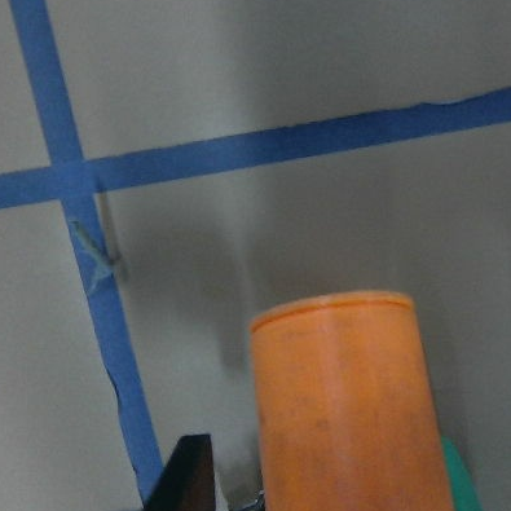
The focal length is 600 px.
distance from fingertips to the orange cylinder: 30 mm
